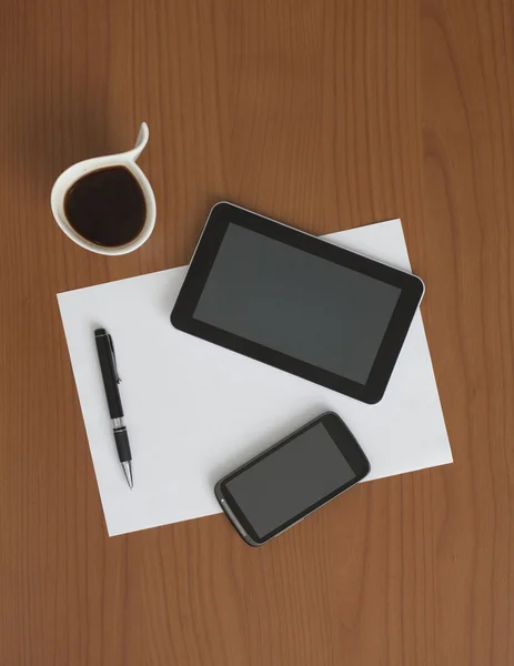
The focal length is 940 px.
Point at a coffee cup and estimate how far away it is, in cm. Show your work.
Location: (107, 202)
Edge pixels: (80, 245), (148, 129)
Size in pixels = sqrt((148 - 80)^2 + (245 - 129)^2) = 134 px
True size ≈ 10.8 cm
Depth = focal length * true size / size in pixels = 940 * 10.8 / 134 = 75.8 cm
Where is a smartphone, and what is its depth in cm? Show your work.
Location: (292, 478)
Edge pixels: (229, 518), (354, 437)
Size in pixels = sqrt((354 - 229)^2 + (518 - 437)^2) = 149 px
True size ≈ 12.5 cm
Depth = focal length * true size / size in pixels = 940 * 12.5 / 149 = 78.9 cm
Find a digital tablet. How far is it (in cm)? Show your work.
Location: (298, 302)
Edge pixels: (191, 262), (402, 344)
Size in pixels = sqrt((402 - 191)^2 + (344 - 262)^2) = 226 px
True size ≈ 18.8 cm
Depth = focal length * true size / size in pixels = 940 * 18.8 / 226 = 78.2 cm
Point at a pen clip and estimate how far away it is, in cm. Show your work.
Location: (113, 360)
Edge pixels: (108, 334), (119, 383)
Size in pixels = sqrt((119 - 108)^2 + (383 - 334)^2) = 50 px
True size ≈ 4.2 cm
Depth = focal length * true size / size in pixels = 940 * 4.2 / 50 = 79.0 cm
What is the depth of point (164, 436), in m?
0.797
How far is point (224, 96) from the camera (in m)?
0.785
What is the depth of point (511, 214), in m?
0.785
